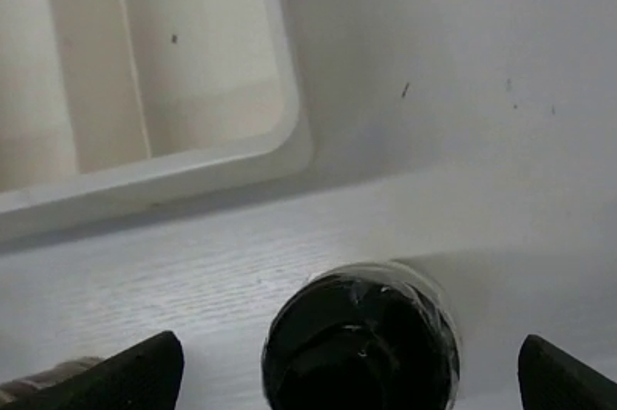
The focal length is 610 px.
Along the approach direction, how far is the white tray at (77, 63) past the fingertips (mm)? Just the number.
129
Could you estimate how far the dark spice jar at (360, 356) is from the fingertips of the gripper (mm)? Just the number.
6
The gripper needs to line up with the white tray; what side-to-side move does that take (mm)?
109 to the left
